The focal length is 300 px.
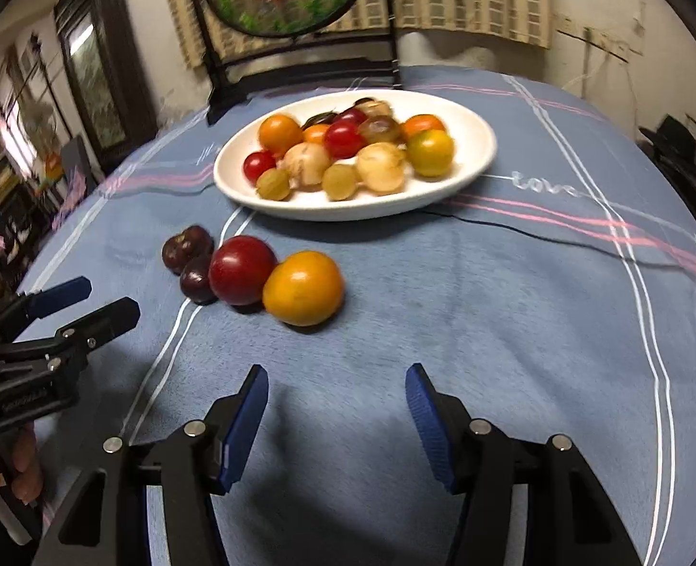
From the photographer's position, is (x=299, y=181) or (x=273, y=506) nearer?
(x=273, y=506)

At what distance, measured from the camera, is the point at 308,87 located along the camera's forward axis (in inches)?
18.54

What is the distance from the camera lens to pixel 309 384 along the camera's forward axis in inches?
5.24

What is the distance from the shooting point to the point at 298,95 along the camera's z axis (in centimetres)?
44.6

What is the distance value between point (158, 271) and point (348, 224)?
0.155 meters

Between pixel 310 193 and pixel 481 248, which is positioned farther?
pixel 310 193

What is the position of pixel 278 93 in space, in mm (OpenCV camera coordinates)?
(-130, -370, 476)

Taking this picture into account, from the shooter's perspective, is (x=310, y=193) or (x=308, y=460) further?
(x=310, y=193)

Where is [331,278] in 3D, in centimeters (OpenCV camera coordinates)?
(-0.8, -0.2, 13.9)

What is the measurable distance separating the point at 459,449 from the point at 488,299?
10.1cm

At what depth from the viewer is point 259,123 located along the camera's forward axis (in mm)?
294

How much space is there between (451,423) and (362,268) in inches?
4.49

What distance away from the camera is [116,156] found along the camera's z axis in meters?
1.219

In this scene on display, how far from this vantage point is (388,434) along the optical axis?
0.371ft

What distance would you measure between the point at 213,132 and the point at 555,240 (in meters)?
0.474

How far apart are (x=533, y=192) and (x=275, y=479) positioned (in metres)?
0.262

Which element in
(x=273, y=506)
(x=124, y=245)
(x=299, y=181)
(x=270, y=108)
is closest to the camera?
(x=273, y=506)

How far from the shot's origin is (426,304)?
0.153m

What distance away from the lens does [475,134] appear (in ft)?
0.743

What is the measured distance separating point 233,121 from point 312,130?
10.76 inches

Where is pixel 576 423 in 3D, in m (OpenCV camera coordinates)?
(0.110, 0.065, 0.097)

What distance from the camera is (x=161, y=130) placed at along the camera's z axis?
115.7cm

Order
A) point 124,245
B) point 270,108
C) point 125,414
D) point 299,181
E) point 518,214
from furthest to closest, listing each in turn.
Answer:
point 270,108
point 124,245
point 299,181
point 518,214
point 125,414
